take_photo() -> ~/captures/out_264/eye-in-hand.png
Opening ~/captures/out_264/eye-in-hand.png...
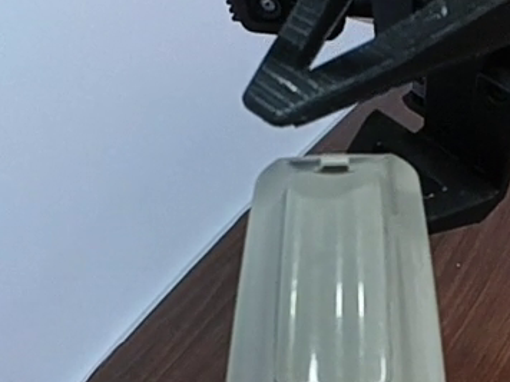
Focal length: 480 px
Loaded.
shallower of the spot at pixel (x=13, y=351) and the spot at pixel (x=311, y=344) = spot at pixel (x=311, y=344)
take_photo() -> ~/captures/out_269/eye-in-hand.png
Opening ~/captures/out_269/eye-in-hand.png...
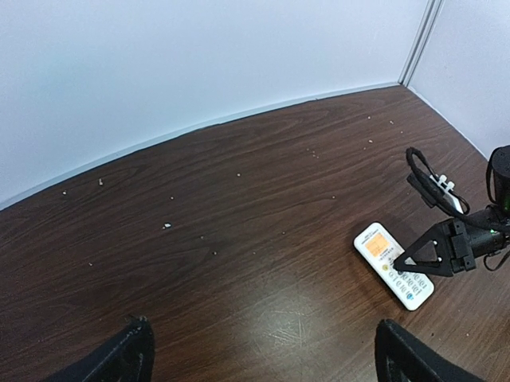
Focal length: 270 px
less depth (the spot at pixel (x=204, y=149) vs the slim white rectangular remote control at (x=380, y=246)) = slim white rectangular remote control at (x=380, y=246)
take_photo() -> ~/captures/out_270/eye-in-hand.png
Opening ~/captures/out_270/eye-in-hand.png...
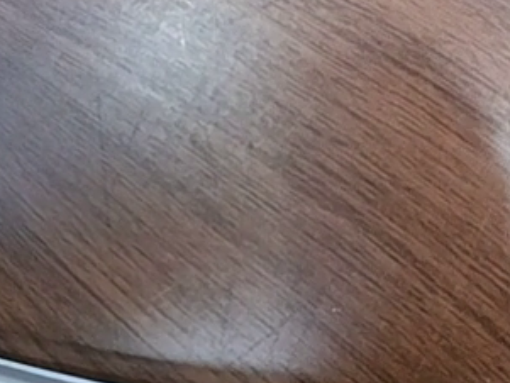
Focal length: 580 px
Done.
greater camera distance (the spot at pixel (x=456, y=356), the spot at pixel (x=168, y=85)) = spot at pixel (x=168, y=85)
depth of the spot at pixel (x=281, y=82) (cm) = 12
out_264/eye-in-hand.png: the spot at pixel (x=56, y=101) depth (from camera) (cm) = 49
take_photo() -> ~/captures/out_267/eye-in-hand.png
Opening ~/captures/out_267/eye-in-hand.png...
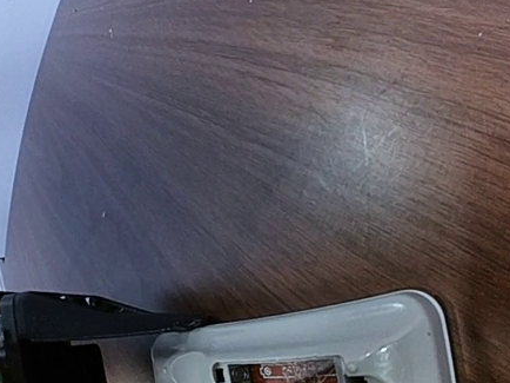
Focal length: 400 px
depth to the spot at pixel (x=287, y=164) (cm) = 15
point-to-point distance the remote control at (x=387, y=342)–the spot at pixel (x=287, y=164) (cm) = 7
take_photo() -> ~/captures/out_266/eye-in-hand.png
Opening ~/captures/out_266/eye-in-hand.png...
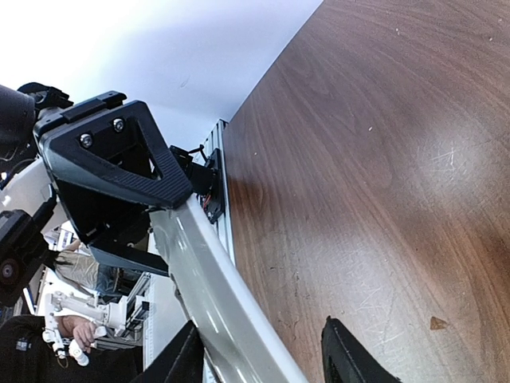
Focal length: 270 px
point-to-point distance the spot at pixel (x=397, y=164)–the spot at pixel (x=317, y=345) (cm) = 20
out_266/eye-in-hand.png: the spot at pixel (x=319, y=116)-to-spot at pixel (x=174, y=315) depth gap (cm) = 19
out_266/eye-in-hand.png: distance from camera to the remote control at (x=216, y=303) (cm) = 8
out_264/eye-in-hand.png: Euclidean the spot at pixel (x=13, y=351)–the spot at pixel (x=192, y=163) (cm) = 31
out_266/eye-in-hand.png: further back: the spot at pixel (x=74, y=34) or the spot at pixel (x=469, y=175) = spot at pixel (x=74, y=34)
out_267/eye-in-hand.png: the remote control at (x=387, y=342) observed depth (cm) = 9
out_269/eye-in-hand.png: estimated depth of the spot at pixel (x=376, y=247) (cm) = 34
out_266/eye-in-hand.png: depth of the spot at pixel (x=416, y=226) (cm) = 21
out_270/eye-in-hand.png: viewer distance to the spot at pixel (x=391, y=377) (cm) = 11
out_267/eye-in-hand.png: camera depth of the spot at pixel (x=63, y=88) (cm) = 37
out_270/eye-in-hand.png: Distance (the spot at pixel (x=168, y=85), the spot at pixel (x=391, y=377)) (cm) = 8
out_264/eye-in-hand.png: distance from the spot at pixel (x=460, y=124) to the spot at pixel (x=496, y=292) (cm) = 23
